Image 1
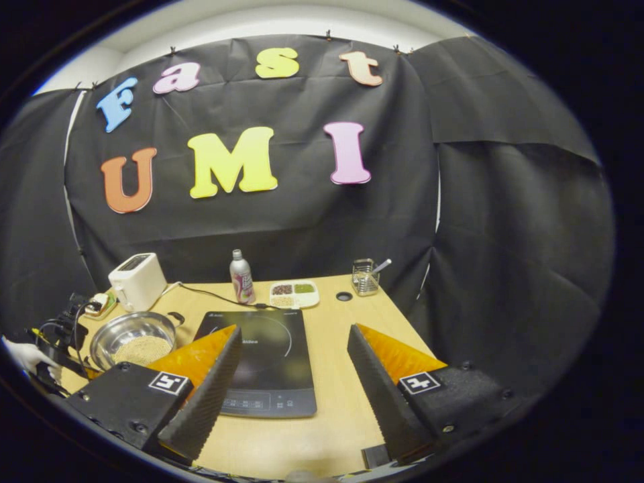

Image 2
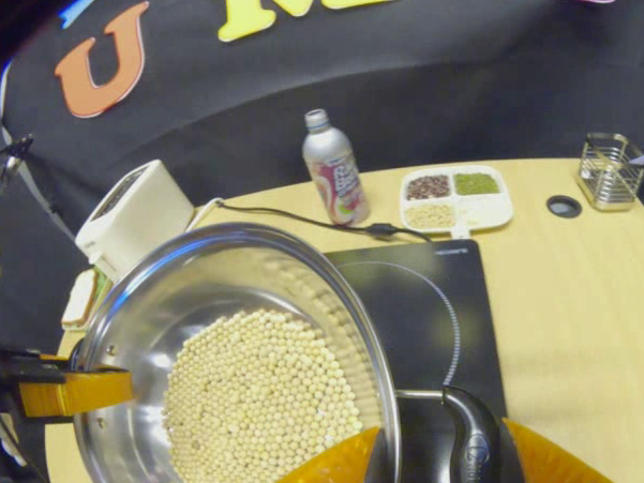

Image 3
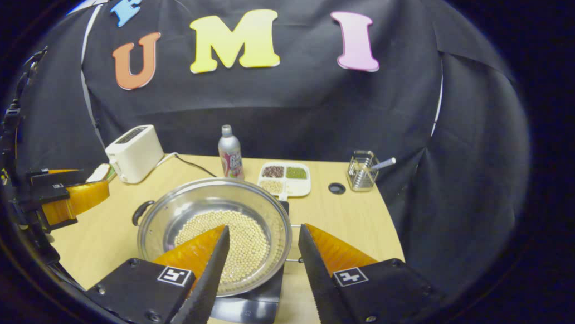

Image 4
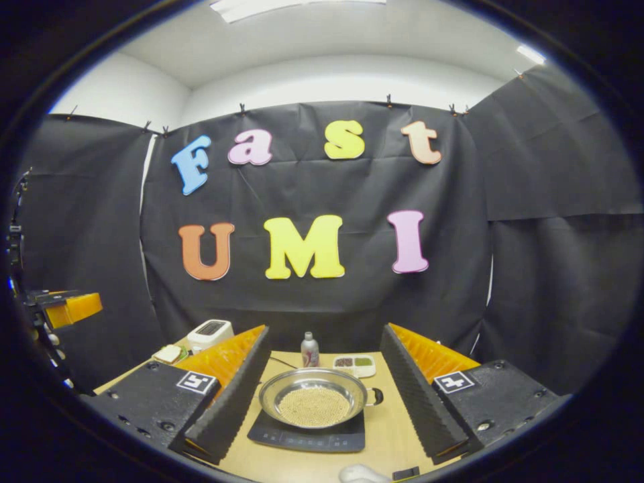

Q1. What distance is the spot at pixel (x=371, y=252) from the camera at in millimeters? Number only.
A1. 893

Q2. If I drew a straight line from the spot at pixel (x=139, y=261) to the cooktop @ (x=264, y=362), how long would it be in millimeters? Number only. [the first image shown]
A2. 619

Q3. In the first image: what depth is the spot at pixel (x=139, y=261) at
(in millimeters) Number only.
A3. 569

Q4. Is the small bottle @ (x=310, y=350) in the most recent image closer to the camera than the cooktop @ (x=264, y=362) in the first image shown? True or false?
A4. False.

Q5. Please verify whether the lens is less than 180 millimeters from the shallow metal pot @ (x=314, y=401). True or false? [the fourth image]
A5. False.

